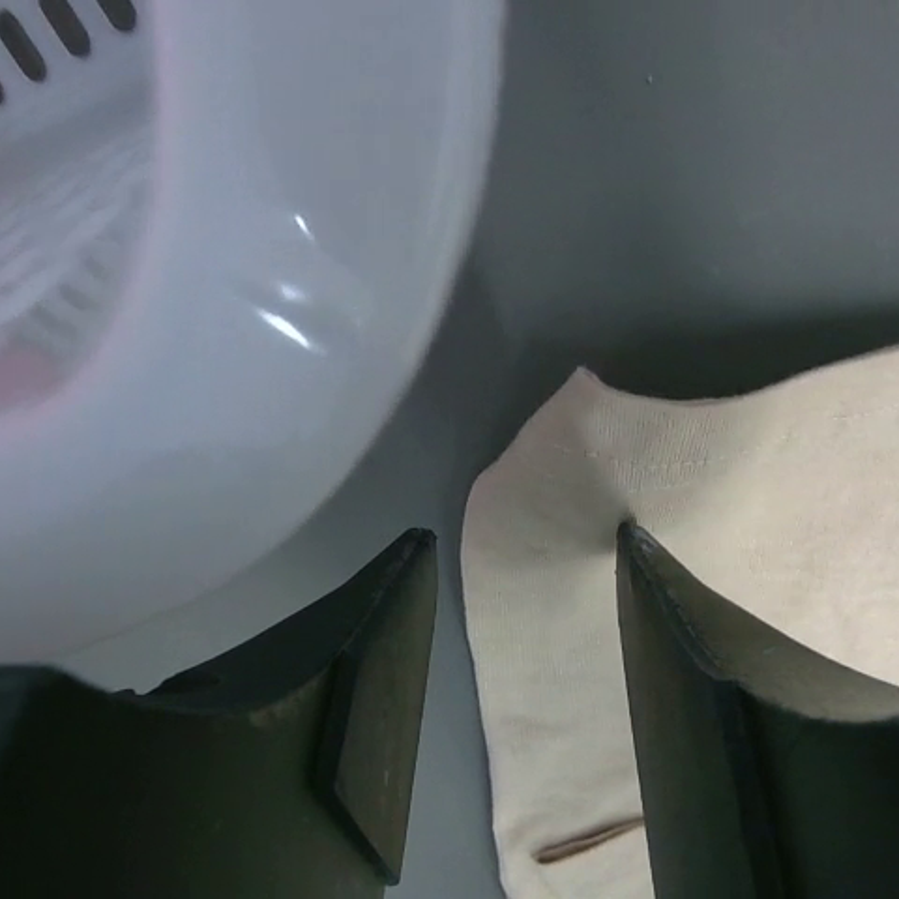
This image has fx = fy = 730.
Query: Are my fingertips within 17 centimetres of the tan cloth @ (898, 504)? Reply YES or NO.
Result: YES
